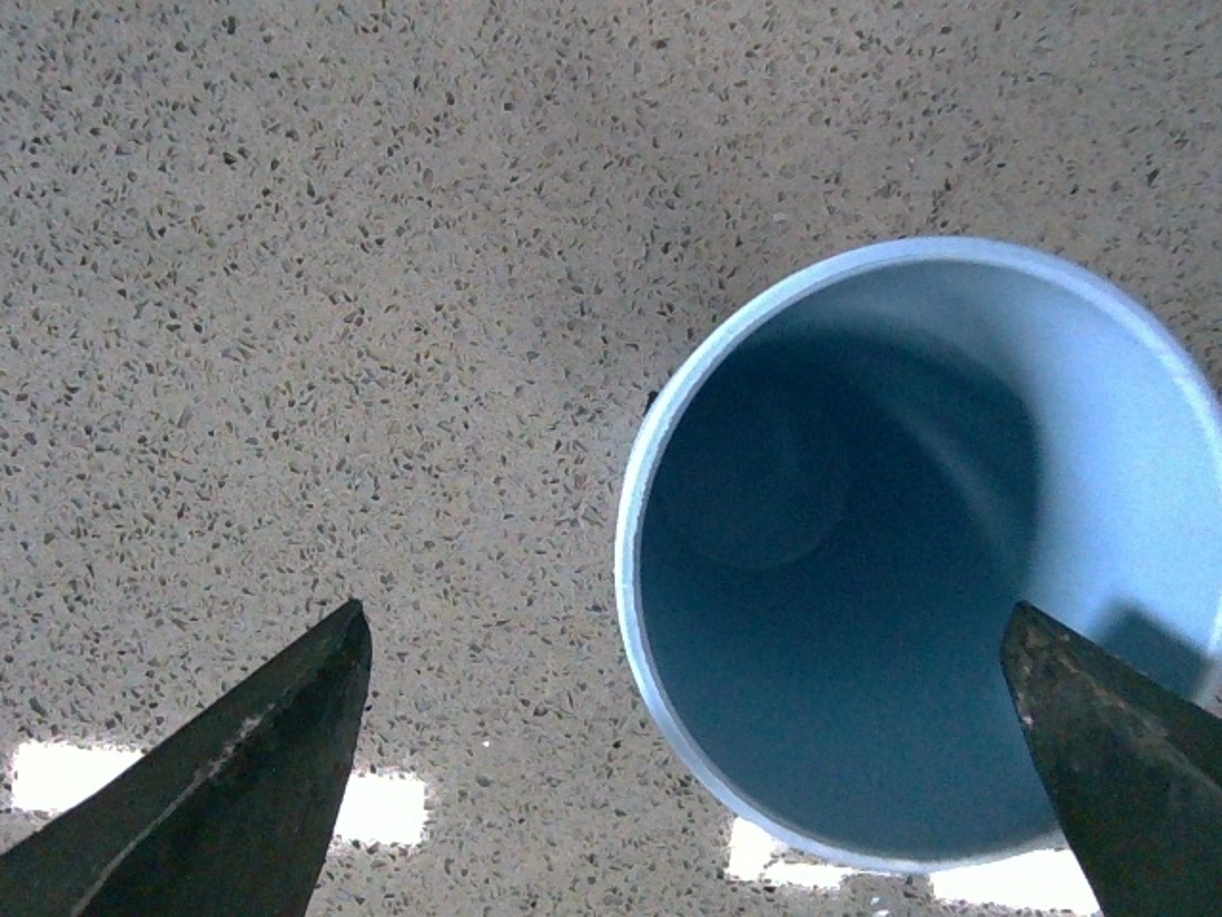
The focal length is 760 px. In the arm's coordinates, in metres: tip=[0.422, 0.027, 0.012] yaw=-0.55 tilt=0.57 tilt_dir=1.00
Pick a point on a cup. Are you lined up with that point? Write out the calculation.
Cup: at (930, 434)
Where the gripper would land: (676, 629)
Offset right in the image ~ 0.058 m
Offset up in the image ~ 0.033 m
Image right, in the arm's axes = (cos(yaw), sin(yaw)) = (cos(-0.55), sin(-0.55)) = (0.853, -0.523)
Image up, in the arm's axes = (-sin(yaw), cos(yaw)) = (0.523, 0.853)
Move = offset right * image right + offset up * image up = 0.058 * (0.853, -0.523) + 0.033 * (0.523, 0.853) = (0.067, -0.002) m
Goal = tip + move = (0.422, 0.027) + (0.067, -0.002) = (0.489, 0.025) m
Length of the move = sqrt(0.067**2 + (-0.002)**2) = 0.067 m
Lined up (within 0.02 m)? 0.067 >= 0.02, so no
